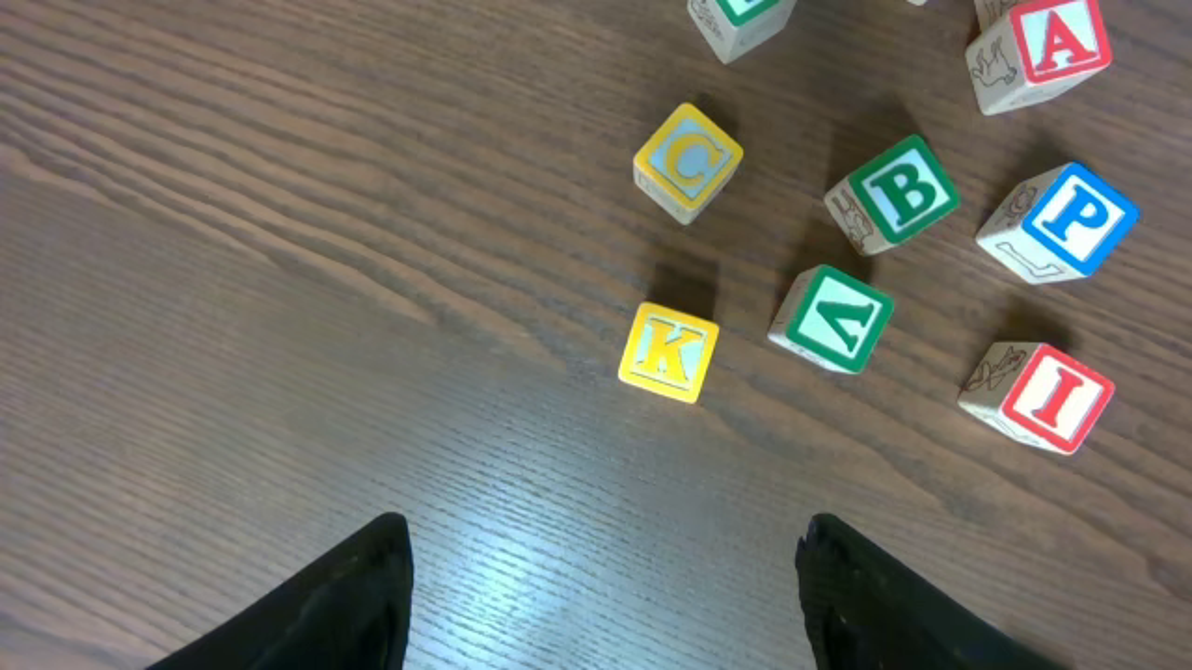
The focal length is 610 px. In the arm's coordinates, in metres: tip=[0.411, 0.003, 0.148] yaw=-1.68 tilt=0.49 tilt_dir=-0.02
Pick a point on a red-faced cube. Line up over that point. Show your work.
Red-faced cube: at (1036, 393)
Where the gripper would land: (615, 430)
Gap right in the image: about 0.148 m
Gap up in the image: about 0.018 m
Image right, in the arm's axes = (cos(yaw), sin(yaw)) = (cos(-1.68), sin(-1.68)) = (-0.109, -0.994)
Image up, in the arm's axes = (-sin(yaw), cos(yaw)) = (0.994, -0.109)
Move = gap right * image right + gap up * image up = 0.148 * (-0.109, -0.994) + 0.018 * (0.994, -0.109) = (0.002, -0.149) m
Goal = tip + move = (0.411, 0.003) + (0.002, -0.149) = (0.413, -0.146) m
Distance to move = sqrt(0.002^2 + (-0.149)^2) = 0.149 m
Lined up already (within 0.02 m)? 0.149 >= 0.02, so no
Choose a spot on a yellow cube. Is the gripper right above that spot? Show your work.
Yellow cube: at (673, 337)
Where the gripper would land: (615, 430)
Gap right in the image: about 0.021 m
Gap up in the image: about 0.038 m
Image right, in the arm's axes = (cos(yaw), sin(yaw)) = (cos(-1.68), sin(-1.68)) = (-0.109, -0.994)
Image up, in the arm's axes = (-sin(yaw), cos(yaw)) = (0.994, -0.109)
Move = gap right * image right + gap up * image up = 0.021 * (-0.109, -0.994) + 0.038 * (0.994, -0.109) = (0.035, -0.025) m
Goal = tip + move = (0.411, 0.003) + (0.035, -0.025) = (0.446, -0.022) m
Distance to move = sqrt(0.035^2 + (-0.025)^2) = 0.043 m
Lined up (within 0.02 m)? 0.043 >= 0.02, so no
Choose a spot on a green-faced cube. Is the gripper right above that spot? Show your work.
Green-faced cube: at (833, 313)
Where the gripper would land: (615, 430)
Gap right in the image: about 0.077 m
Gap up in the image: about 0.046 m
Image right, in the arm's axes = (cos(yaw), sin(yaw)) = (cos(-1.68), sin(-1.68)) = (-0.109, -0.994)
Image up, in the arm's axes = (-sin(yaw), cos(yaw)) = (0.994, -0.109)
Move = gap right * image right + gap up * image up = 0.077 * (-0.109, -0.994) + 0.046 * (0.994, -0.109) = (0.037, -0.082) m
Goal = tip + move = (0.411, 0.003) + (0.037, -0.082) = (0.448, -0.079) m
Distance to move = sqrt(0.037^2 + (-0.082)^2) = 0.090 m
Lined up (within 0.02 m)? 0.090 >= 0.02, so no
